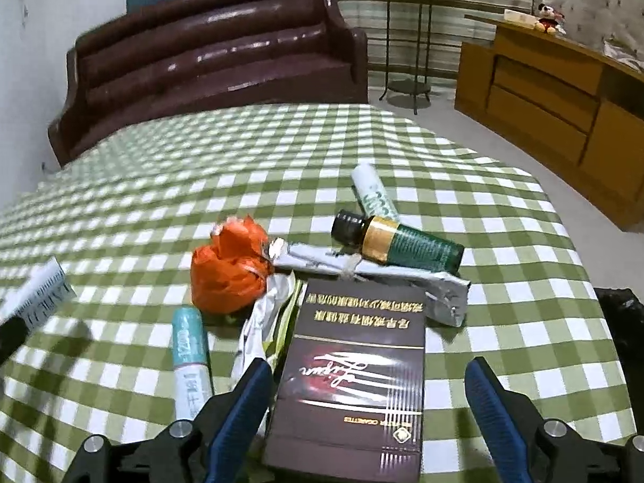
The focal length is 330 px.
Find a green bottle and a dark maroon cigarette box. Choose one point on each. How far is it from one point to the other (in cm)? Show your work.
Green bottle: at (402, 246), depth ≈ 15.5 cm
Dark maroon cigarette box: at (349, 389), depth ≈ 10.4 cm
Gap across the image ≈ 5.7 cm
Depth gap = 15.5 − 10.4 = 5.1 cm
Total distance = √(gap across the image² + depth gap²) = √(5.7² + 5.1²) = 7.6 cm
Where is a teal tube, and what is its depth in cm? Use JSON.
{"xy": [192, 357], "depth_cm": 12.2}
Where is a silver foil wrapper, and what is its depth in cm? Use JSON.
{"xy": [372, 273], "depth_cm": 15.4}
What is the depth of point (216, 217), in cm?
20.5
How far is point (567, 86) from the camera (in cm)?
101.5
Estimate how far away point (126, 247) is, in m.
0.189
